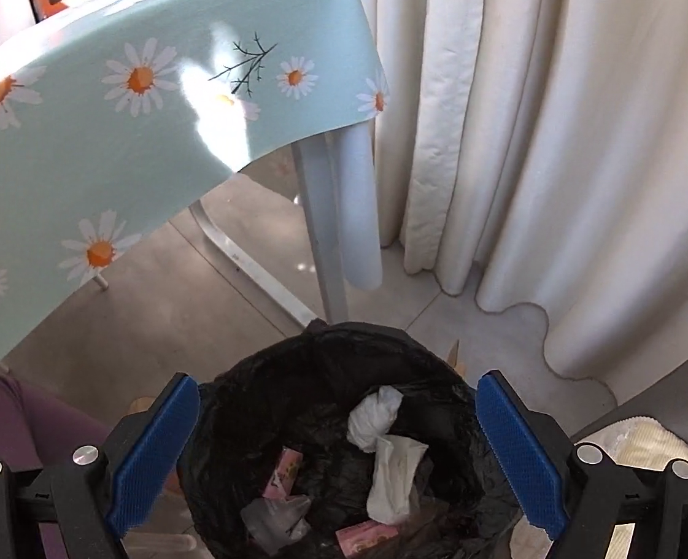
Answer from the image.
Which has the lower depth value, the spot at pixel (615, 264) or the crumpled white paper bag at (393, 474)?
crumpled white paper bag at (393, 474)
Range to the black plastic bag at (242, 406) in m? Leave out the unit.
0.315
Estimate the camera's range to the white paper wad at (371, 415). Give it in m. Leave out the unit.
0.381
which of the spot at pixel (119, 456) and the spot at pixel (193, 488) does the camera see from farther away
spot at pixel (193, 488)
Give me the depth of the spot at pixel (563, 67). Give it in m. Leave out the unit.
0.408
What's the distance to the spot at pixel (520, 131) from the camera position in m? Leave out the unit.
0.551
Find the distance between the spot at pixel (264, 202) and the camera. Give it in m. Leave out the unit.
1.157
